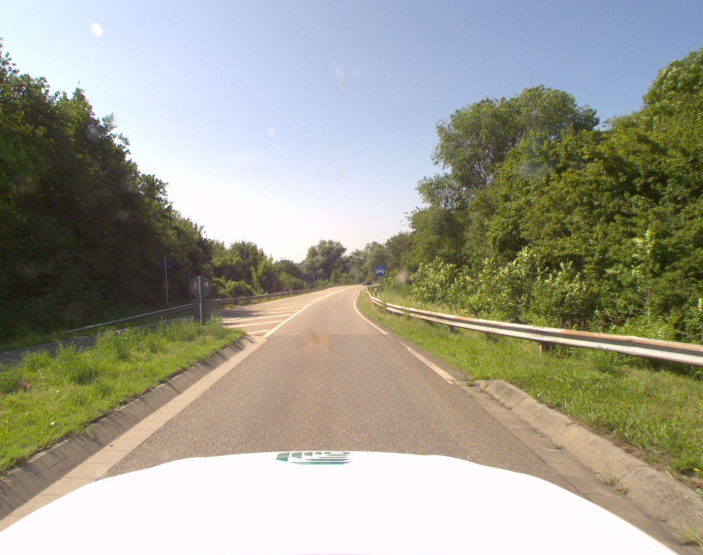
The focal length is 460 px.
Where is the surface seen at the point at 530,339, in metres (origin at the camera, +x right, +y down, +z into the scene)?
(3.79, 1.31, 10.29)

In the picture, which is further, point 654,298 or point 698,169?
point 698,169

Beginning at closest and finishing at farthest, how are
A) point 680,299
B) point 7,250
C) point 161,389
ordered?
point 161,389 → point 680,299 → point 7,250

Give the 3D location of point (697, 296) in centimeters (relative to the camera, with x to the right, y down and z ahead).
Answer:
(773, 44, 1119)

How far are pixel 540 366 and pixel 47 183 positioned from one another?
2220cm

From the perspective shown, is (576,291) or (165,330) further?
(576,291)

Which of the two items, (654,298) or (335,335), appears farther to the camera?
(335,335)

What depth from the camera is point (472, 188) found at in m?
33.5

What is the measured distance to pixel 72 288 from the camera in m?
21.9

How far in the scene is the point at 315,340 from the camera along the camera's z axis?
40.1 ft

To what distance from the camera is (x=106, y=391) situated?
533 cm

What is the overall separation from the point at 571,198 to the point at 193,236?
28.5 m

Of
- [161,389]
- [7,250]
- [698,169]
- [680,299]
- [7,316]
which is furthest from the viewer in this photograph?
[7,250]

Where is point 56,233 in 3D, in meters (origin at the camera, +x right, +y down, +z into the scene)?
(-14.34, -2.10, 20.70)

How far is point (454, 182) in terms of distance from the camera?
36315mm

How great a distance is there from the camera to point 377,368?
320 inches

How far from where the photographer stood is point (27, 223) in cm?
1883

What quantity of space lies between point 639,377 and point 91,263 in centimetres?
2900

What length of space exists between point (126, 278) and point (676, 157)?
86.8ft

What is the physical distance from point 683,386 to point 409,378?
12.1 ft

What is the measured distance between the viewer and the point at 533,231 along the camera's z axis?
19.4m

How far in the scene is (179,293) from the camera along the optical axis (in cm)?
3451

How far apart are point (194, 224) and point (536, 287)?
34.0m
